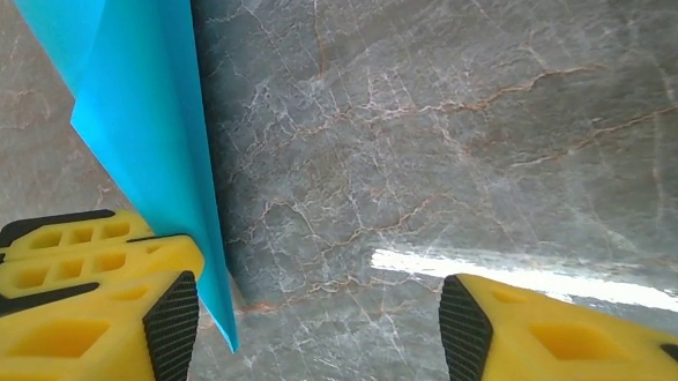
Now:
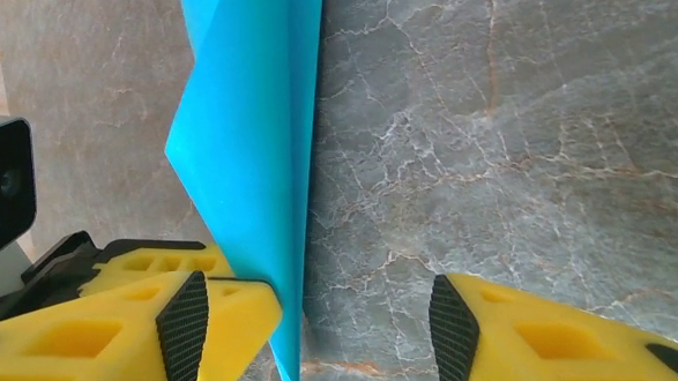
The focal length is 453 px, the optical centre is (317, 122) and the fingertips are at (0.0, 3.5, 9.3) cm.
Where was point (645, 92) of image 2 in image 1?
[414, 49]
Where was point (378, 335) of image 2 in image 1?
[265, 276]
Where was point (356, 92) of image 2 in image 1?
[226, 70]
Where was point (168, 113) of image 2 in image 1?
[70, 109]
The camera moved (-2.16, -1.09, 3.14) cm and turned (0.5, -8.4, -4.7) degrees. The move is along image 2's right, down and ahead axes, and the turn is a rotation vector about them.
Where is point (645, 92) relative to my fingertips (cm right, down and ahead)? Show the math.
Same point in image 1: (414, 49)
Lens distortion: small
With the camera's turn undone = (414, 49) rotated by (-0.5, 8.4, 4.7) degrees = (492, 61)
Disparity in x = 492 - 645 = -153 px
Pixels from centre = 492 - 317 = 175 px
Depth = (focal length * move right - pixels from centre * move ahead) / disparity = (453 * (-2.16) - 175 * 3.14) / (-153) = (-978.48 - 549.5) / (-153) = -1527.98 / (-153) = 10.0 cm
Right of the camera = (x - centre x) * depth / focal length = (645 - 317) * 10.0 / 453 = 7.2 cm
Down from the camera = (y - centre y) * depth / focal length = (92 - 122) * 10.0 / 453 = -0.7 cm
Offset = (right, down, depth) - fingertips = (7.2, -0.7, 10.0) - (0.0, 3.5, 9.3) = (7.2, -4.2, 0.7) cm
Would the fingertips close on that exact spot? no
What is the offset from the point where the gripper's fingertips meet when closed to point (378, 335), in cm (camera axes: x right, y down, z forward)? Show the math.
Same point in image 1: (265, 276)
Lens distortion: small
With the camera's turn undone = (265, 276) rotated by (-0.5, 8.4, 4.7) degrees = (319, 277)
Disparity in x = 319 - 378 = -59 px
Pixels from centre = 319 - 317 = 2 px
Depth = (focal length * move right - pixels from centre * move ahead) / disparity = (453 * (-2.16) - 2 * 3.14) / (-59) = (-978.48 - 6.28) / (-59) = -984.76 / (-59) = 16.7 cm
Right of the camera = (x - centre x) * depth / focal length = (378 - 317) * 16.7 / 453 = 2.2 cm
Down from the camera = (y - centre y) * depth / focal length = (335 - 122) * 16.7 / 453 = 7.9 cm
Offset = (right, down, depth) - fingertips = (2.2, 7.9, 16.7) - (0.0, 3.5, 9.3) = (2.2, 4.4, 7.4) cm
Would the fingertips close on that exact spot? no
